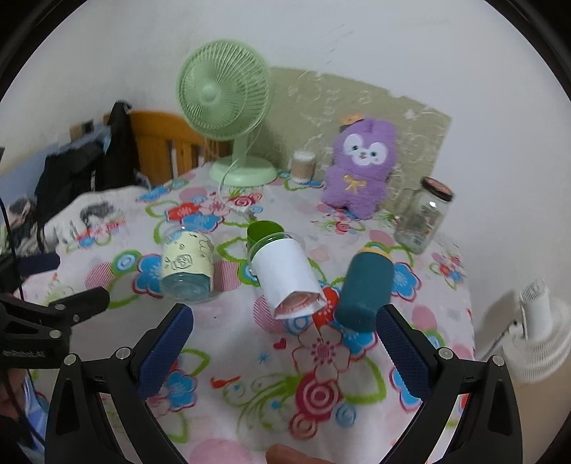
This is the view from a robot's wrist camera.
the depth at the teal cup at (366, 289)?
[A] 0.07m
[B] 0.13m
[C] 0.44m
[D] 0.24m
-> D
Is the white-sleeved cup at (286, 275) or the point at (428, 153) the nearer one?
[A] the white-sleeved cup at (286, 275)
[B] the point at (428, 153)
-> A
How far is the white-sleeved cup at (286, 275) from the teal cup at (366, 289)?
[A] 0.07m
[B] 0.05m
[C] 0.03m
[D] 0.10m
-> D
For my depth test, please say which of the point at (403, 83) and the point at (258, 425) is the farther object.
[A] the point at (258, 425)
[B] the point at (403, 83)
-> B
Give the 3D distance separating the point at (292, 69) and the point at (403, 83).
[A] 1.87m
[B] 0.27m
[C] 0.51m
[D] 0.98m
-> B
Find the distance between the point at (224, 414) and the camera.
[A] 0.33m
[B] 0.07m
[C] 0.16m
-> C
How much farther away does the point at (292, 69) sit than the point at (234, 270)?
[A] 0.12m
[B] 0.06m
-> A
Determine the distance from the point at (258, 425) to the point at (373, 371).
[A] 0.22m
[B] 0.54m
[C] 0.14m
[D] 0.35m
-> C
